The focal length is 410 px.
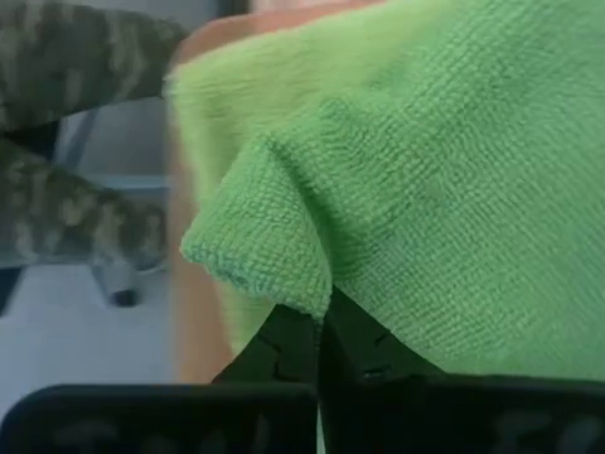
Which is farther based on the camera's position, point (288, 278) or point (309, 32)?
point (309, 32)

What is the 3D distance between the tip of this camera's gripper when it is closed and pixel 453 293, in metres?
0.041

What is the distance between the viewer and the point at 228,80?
0.128 metres

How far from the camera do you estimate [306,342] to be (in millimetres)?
73

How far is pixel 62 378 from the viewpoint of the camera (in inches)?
41.19

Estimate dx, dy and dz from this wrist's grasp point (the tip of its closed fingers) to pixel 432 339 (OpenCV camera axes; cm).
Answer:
(3.6, 1.2, 0.7)

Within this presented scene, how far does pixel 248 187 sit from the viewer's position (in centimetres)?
9.3

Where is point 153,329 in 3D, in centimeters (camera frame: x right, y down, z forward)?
(-37.5, 25.8, 99.2)

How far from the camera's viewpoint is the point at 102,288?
3.285 ft

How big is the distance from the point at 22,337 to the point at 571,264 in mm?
1310

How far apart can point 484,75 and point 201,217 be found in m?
0.080

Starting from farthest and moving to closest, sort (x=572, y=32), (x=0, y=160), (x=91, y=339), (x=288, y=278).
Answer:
(x=91, y=339), (x=0, y=160), (x=572, y=32), (x=288, y=278)

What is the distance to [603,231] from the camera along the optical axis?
114 millimetres

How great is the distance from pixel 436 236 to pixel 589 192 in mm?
41

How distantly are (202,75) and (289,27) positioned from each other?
0.106ft

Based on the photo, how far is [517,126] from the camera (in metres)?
0.114

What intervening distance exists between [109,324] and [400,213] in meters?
1.078

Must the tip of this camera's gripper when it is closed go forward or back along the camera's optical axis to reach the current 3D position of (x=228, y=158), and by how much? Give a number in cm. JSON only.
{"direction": "forward", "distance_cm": 1.9}

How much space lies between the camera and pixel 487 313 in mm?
116

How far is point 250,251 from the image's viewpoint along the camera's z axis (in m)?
0.089

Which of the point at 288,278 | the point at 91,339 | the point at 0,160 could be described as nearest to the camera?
the point at 288,278

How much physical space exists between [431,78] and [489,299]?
2.39 inches

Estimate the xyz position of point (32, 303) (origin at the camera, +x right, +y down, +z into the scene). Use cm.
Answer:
(-74.3, 21.0, 105.1)

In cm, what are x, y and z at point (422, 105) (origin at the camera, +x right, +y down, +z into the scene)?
(3.0, -3.1, 10.6)

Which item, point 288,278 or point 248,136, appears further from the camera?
point 248,136

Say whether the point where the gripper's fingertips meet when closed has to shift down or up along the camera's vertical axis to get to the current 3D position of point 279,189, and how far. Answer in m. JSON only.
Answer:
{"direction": "up", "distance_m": 0.028}
